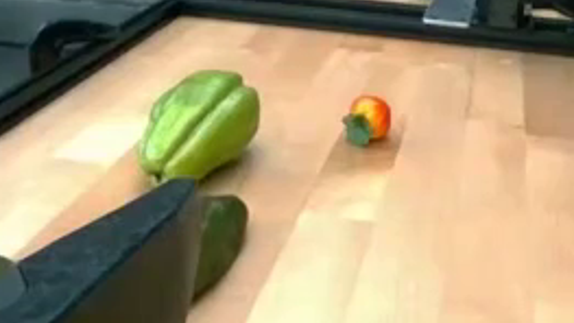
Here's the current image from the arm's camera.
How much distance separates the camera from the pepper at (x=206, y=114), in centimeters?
approximately 46.6 centimeters
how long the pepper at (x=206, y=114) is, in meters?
approximately 0.092 meters
